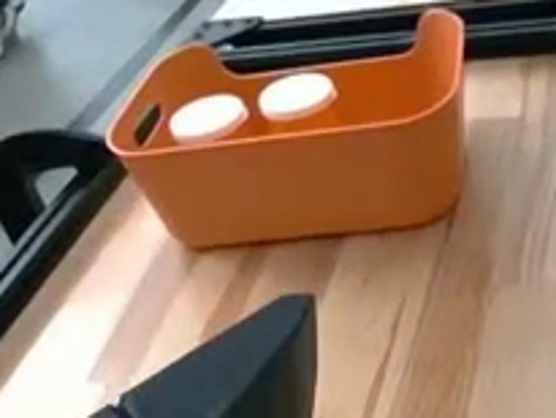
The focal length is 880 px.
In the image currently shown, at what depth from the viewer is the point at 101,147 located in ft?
2.044

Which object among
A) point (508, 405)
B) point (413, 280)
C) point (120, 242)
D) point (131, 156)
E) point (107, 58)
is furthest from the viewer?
point (107, 58)

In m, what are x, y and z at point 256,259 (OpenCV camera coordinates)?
(-0.010, 0.029, 0.521)

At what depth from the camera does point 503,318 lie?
0.421 meters

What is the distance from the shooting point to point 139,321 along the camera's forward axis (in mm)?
504

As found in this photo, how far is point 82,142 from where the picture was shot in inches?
24.52

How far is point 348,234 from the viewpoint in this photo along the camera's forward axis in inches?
20.17

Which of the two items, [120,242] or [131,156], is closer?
[131,156]

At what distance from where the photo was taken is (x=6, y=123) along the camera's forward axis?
2939 millimetres

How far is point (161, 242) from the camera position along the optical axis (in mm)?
562

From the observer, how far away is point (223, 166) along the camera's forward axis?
1.604 feet

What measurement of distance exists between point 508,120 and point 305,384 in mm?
496

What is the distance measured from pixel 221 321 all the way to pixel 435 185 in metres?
0.137

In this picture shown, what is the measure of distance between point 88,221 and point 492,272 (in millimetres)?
280

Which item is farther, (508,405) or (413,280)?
(413,280)

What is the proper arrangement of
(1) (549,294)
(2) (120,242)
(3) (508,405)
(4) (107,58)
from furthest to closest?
(4) (107,58)
(2) (120,242)
(1) (549,294)
(3) (508,405)

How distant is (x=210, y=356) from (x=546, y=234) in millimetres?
403

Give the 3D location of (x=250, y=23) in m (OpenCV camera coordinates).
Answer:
(-0.021, -0.160, 0.770)

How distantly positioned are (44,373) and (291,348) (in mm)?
424

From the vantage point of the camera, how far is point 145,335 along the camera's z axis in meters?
0.491

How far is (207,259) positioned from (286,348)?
446 mm

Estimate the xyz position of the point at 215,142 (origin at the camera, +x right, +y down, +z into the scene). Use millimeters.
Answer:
(-34, -39, 527)
